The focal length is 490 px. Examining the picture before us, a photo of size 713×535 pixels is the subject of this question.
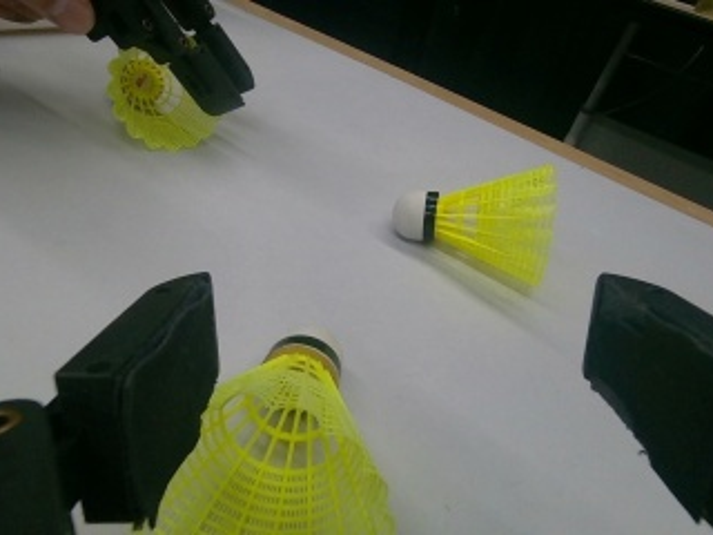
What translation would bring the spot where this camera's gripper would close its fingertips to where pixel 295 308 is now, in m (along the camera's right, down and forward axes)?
(-0.036, 0.011, 0.097)

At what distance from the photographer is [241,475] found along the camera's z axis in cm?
14.4

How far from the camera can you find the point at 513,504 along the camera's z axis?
6.39 inches

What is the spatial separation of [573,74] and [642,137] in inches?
11.87

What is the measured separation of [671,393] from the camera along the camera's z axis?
74 millimetres

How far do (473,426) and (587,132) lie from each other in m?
1.68

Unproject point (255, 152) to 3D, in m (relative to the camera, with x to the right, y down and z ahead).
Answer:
(-0.064, -0.072, 0.306)

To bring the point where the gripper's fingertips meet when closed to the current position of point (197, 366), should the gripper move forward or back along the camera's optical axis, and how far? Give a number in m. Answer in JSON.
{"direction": "back", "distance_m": 0.028}

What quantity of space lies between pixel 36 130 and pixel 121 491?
274 millimetres

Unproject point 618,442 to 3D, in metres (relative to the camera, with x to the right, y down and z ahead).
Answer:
(0.105, 0.070, 0.192)

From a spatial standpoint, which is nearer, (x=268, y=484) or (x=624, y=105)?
(x=268, y=484)

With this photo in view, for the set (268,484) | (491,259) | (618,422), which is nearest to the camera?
(268,484)

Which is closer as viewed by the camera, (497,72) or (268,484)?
(268,484)

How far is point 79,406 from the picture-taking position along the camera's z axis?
62 millimetres

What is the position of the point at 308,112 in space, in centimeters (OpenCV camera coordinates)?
(-3.7, -11.9, 37.1)

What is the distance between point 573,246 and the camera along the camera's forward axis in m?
0.30

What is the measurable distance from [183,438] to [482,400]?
0.14m

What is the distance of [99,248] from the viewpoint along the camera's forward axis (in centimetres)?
21.2

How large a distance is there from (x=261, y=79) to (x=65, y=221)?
0.23 m

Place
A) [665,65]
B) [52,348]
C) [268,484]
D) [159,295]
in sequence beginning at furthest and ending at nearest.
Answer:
[665,65], [52,348], [268,484], [159,295]

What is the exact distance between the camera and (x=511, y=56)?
1.60 m

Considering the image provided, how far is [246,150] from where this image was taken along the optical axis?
304 mm

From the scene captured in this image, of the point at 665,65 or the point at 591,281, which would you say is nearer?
the point at 591,281

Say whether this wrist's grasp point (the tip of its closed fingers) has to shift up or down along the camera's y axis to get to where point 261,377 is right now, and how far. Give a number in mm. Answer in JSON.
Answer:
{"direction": "down", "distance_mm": 25}

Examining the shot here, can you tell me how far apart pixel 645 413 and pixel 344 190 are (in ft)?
0.77

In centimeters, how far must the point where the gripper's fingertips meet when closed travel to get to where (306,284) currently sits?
11.5

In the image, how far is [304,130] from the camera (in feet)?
1.13
